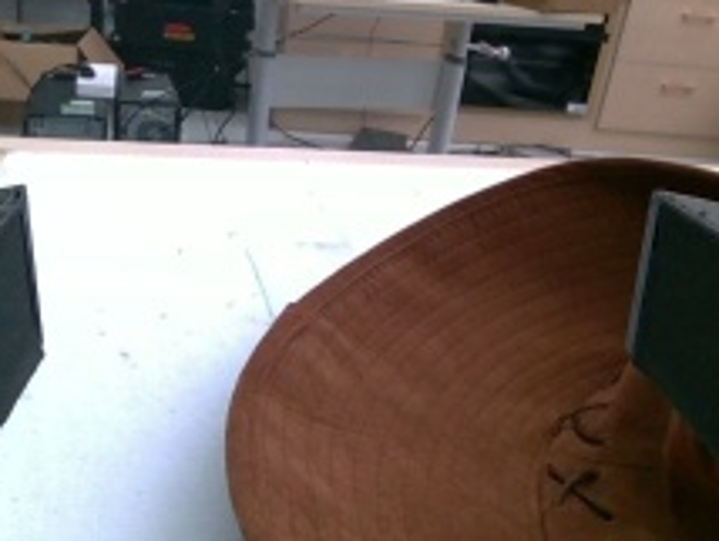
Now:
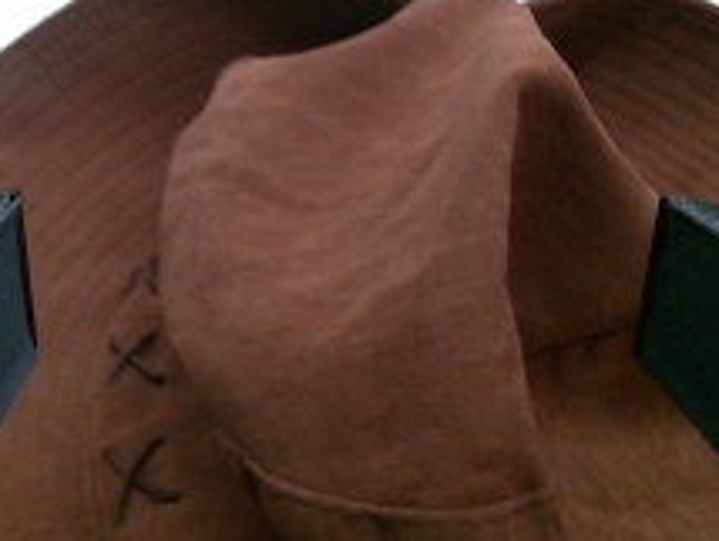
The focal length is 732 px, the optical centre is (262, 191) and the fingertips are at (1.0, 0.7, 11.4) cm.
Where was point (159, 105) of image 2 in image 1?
[567, 282]
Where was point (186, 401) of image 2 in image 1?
[641, 539]
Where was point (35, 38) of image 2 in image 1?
[473, 203]
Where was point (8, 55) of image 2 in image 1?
[449, 212]
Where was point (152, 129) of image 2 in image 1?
[560, 300]
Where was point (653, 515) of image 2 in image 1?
out of view
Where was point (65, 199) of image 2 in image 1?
[485, 341]
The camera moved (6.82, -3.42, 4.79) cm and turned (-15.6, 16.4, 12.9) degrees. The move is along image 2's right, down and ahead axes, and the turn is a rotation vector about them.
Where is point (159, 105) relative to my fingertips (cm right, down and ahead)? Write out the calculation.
In image 1: (567, 282)
Lens distortion: small
Without the rotation = (567, 282) rotated by (15.6, -16.4, -12.9) degrees = (334, 39)
Shift in x = 334 - 159 = 175 px
Pixels from centre = 334 - 262 = 72 px
Depth = (focal length * move right - pixels from centre * move ahead) / shift = (732 * 6.82 - 72 * 4.79) / 175 = (4992.24 - 344.88) / 175 = 4647.36 / 175 = 26.6 cm
Right of the camera = (x - centre x) * depth / focal length = (159 - 262) * 26.6 / 732 = -3.7 cm
Down from the camera = (y - centre y) * depth / focal length = (105 - 191) * 26.6 / 732 = -3.1 cm
From the fingertips = (right, down, depth) - fingertips = (-3.7, -3.1, 26.6) - (1.0, 0.7, 11.4) = (-4.7, -3.8, 15.2) cm
Between the fingers? no
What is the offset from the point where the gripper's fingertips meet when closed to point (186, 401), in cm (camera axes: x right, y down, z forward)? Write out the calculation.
In image 1: (641, 539)
Lens distortion: small
Without the rotation = (641, 539) rotated by (15.6, -16.4, -12.9) degrees = (423, 242)
Shift in x = 423 - 186 = 237 px
Pixels from centre = 423 - 262 = 161 px
Depth = (focal length * move right - pixels from centre * move ahead) / shift = (732 * 6.82 - 161 * 4.79) / 237 = (4992.24 - 771.19) / 237 = 4221.05 / 237 = 17.8 cm
Right of the camera = (x - centre x) * depth / focal length = (186 - 262) * 17.8 / 732 = -1.8 cm
Down from the camera = (y - centre y) * depth / focal length = (401 - 191) * 17.8 / 732 = 5.1 cm
From the fingertips = (right, down, depth) - fingertips = (-1.8, 5.1, 17.8) - (1.0, 0.7, 11.4) = (-2.8, 4.4, 6.4) cm
Between the fingers? no
